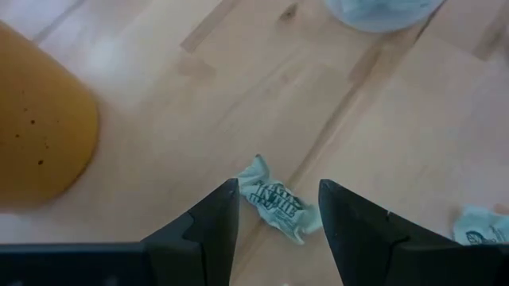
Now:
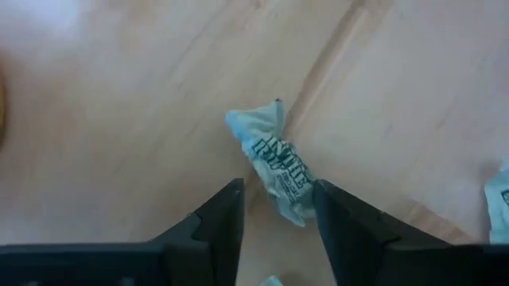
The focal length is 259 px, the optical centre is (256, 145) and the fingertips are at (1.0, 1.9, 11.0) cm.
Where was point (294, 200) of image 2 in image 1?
[291, 226]
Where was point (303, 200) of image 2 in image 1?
[300, 222]
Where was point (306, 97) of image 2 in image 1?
[315, 152]
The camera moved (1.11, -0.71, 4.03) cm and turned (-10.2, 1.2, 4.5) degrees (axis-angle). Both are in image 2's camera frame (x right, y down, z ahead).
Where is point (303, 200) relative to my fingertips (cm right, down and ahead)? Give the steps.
In image 1: (300, 222)
Lens distortion: small
Corrected for the turn = (300, 222) rotated by (10.2, -1.2, -4.5) degrees = (297, 170)
Parallax in y = 170 − 200 = -30 px
Pixels from centre = 170 − 145 = 25 px
Depth = (focal length × move down − pixels from centre × move ahead) ÷ parallax = (259 × (-0.71) − 25 × 4.03) ÷ (-30) = (-183.89 − 100.75) ÷ (-30) = -284.64 ÷ (-30) = 9.5 cm
Right of the camera = (x − centre x) × depth ÷ focal length = (303 − 256) × 9.5 ÷ 259 = 1.7 cm
Down from the camera = (y − centre y) × depth ÷ focal length = (200 − 145) × 9.5 ÷ 259 = 2.0 cm
Offset = (right, down, depth) − fingertips = (1.7, 2.0, 9.5) − (1.0, 1.9, 11.0) = (0.7, 0.1, -1.5) cm
Between the fingers? yes
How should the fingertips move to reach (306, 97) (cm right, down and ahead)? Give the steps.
In image 1: (315, 152)
Lens distortion: small
Corrected for the turn = (315, 152) rotated by (10.2, -1.2, -4.5) degrees = (309, 101)
Parallax in y = 101 − 97 = 4 px, too small to triangulate
Estimated depth ≈ 11.6 cm
Right of the camera = (x − centre x) × depth ÷ focal length = (306 − 256) × 11.6 ÷ 259 = 2.2 cm
Down from the camera = (y − centre y) × depth ÷ focal length = (97 − 145) × 11.6 ÷ 259 = -2.1 cm
Offset = (right, down, depth) − fingertips = (2.2, -2.1, 11.6) − (1.0, 1.9, 11.0) = (1.2, -4.0, 0.6) cm
Between the fingers? no
